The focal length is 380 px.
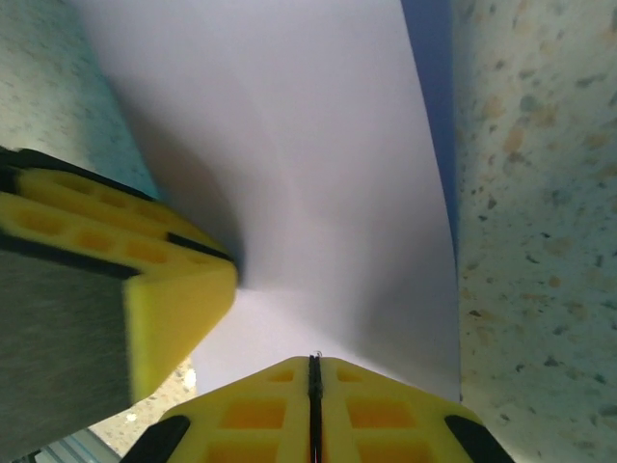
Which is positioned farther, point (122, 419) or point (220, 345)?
point (122, 419)

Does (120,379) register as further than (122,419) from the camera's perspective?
No

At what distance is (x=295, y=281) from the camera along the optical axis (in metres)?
0.108

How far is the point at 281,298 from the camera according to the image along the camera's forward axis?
11.3 cm

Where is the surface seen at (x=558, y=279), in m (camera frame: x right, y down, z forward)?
(0.047, 0.008, 0.071)

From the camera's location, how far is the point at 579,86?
0.062 metres

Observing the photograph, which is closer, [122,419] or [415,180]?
[415,180]

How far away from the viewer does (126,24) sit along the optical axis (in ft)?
0.396

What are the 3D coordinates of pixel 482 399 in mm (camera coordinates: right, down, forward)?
(39, 38, 86)

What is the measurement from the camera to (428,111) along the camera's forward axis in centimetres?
7.6

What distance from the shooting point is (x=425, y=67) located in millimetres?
74

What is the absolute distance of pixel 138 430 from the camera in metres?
0.199

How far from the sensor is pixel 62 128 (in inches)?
6.38

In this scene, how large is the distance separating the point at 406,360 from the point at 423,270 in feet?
0.082

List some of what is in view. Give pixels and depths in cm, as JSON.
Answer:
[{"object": "sheet", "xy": [318, 174], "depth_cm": 9.5}]

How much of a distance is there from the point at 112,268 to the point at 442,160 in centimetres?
7.3

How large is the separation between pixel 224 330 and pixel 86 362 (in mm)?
55

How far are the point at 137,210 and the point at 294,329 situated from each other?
6.1 cm
